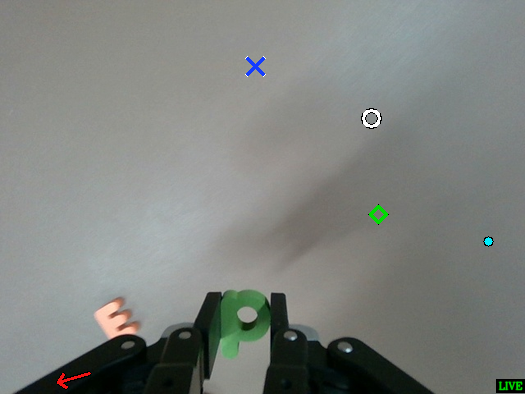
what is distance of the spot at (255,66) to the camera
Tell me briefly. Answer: Its depth is about 23.4 cm.
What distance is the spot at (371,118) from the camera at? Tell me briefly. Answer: Somewhere near 23.6 cm.
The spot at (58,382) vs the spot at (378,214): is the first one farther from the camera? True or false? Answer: False
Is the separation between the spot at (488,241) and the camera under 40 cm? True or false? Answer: True
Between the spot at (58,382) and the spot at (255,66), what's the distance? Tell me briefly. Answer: Roughly 21.5 cm.
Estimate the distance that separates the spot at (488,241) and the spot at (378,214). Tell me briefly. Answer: Looks like 8.9 cm.
